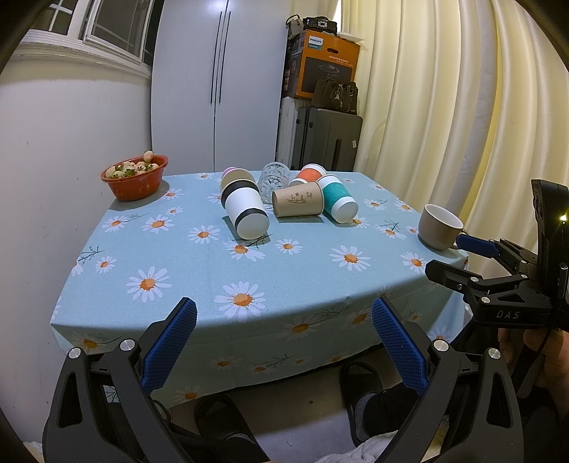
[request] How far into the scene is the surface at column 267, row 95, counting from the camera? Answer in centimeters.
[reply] Around 144.3 centimeters.
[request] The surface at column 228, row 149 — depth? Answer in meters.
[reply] Around 1.609 meters.
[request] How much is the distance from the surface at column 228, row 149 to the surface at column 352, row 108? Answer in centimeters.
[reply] Around 99.5 centimeters.
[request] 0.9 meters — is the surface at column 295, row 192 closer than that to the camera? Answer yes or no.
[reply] Yes.
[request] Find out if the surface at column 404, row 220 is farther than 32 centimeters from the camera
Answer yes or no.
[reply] Yes.
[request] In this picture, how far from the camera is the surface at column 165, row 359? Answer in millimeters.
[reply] Around 72 millimeters.
